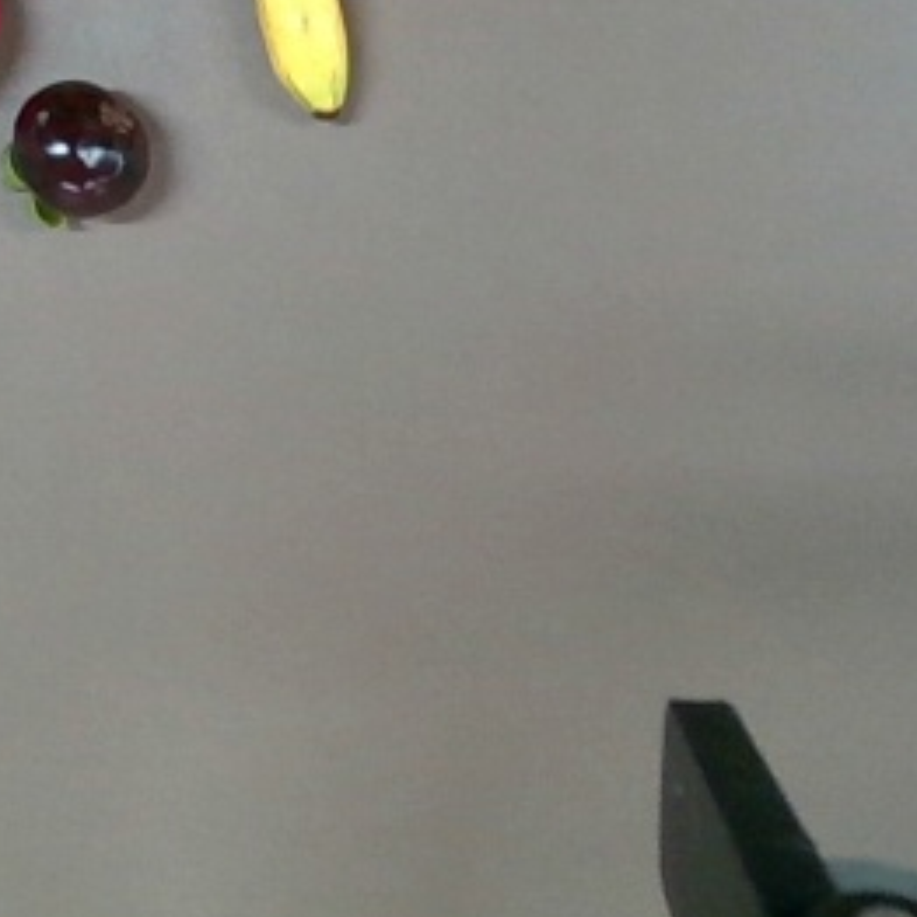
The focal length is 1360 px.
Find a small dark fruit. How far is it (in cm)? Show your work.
Position in the image: (82, 138)
Edge pixels: (27, 102), (126, 201)
Span in the image = √((126 - 27)² + (201 - 102)²) = 140 px
True span ≈ 6.0 cm
Depth = focal length × true span / span in the image = 1360 × 6.0 / 140 = 58.3 cm
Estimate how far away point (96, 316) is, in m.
0.64
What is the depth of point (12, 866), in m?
0.66
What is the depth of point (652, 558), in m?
0.63
